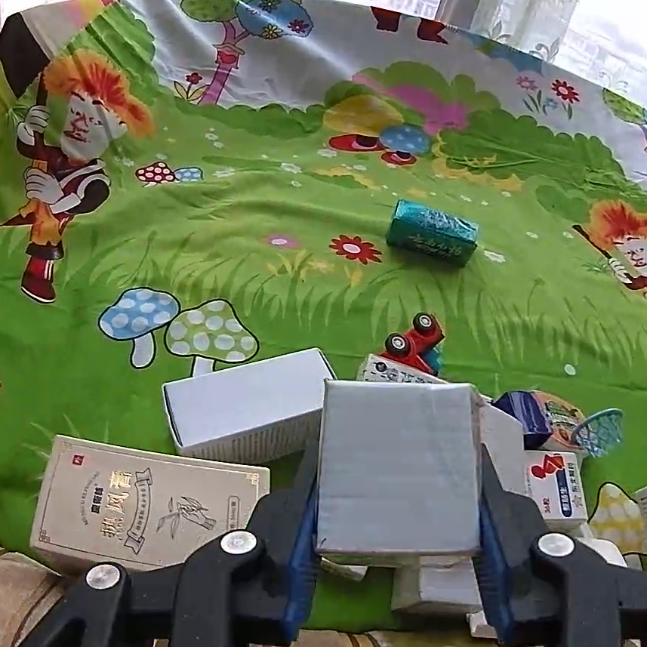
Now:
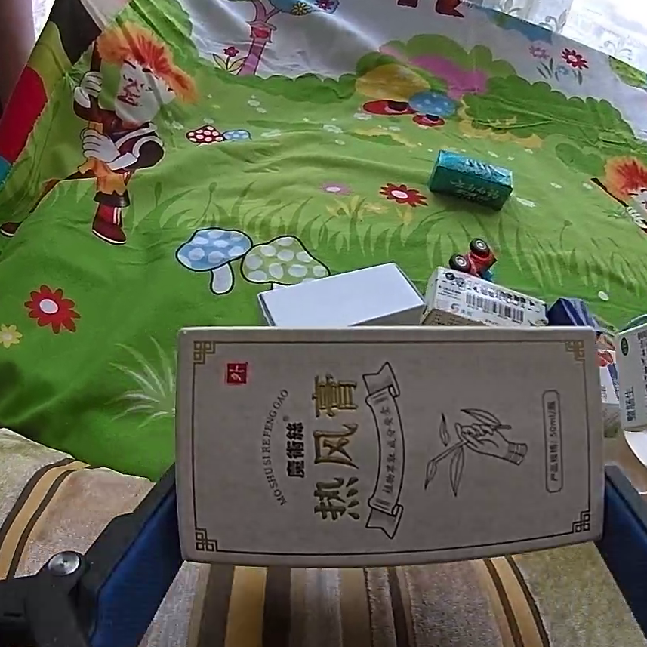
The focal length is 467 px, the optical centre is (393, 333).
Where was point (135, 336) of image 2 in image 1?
[49, 413]
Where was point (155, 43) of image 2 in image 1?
[110, 71]
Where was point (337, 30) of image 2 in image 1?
[309, 56]
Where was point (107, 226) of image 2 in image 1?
[37, 282]
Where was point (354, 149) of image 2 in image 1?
[310, 193]
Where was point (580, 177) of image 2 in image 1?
[561, 224]
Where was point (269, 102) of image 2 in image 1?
[228, 135]
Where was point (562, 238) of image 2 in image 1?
[531, 301]
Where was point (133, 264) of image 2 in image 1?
[58, 327]
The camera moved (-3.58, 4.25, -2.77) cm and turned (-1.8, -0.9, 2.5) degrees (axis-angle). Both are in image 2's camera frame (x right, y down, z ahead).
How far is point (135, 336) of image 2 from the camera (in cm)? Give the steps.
In image 1: (49, 413)
Lens distortion: too large to triangulate
Estimated depth ~ 23.0 cm
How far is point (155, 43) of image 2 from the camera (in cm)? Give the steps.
In image 1: (110, 71)
Lens distortion: too large to triangulate
Estimated depth ~ 35.3 cm
